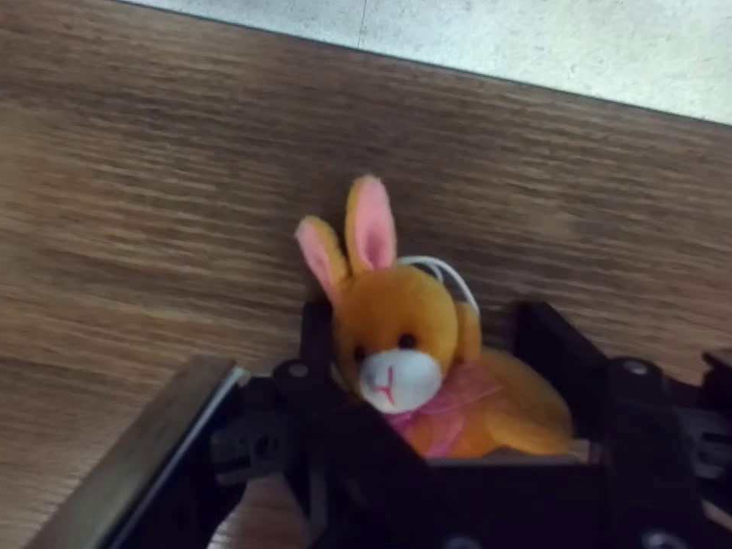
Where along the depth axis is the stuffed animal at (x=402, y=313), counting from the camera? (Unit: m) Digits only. 0.149
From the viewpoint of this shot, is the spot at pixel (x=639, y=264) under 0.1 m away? no
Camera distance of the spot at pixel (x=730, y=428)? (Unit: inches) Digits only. 4.5
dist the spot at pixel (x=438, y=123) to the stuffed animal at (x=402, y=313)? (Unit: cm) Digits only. 5.5
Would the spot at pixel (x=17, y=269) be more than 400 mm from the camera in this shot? no
